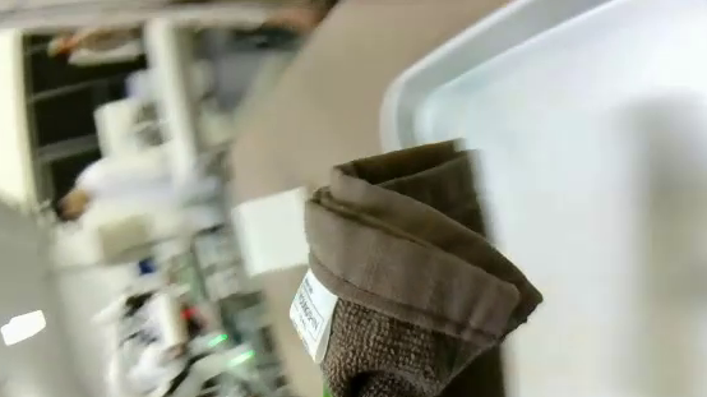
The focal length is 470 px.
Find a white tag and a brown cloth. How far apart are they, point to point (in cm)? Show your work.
White tag: pixel (313, 304), depth: about 12.3 cm
Brown cloth: pixel (429, 294), depth: about 11.1 cm
Gap across the image: about 2.9 cm
Depth gap = 12.3 - 11.1 = 1.2 cm
Distance = sqrt(gap across the image^2 + depth gap^2) = sqrt(2.9^2 + 1.2^2) = 3.1 cm
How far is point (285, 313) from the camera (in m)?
0.948
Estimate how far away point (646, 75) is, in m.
0.188
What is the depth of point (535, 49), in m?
0.247
